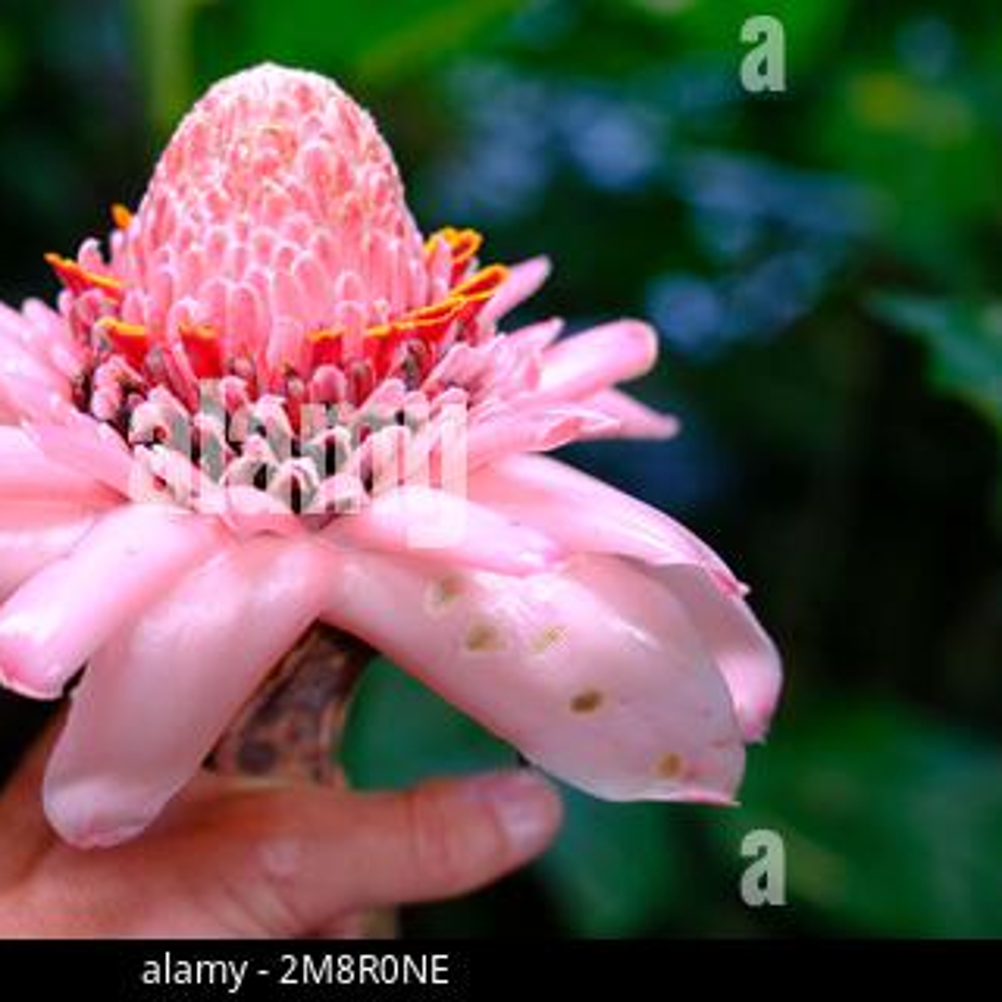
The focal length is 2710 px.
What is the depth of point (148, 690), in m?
0.491
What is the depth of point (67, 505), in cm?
52.4
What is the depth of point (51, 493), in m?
0.514
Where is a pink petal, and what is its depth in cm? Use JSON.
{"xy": [562, 668], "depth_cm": 49.9}
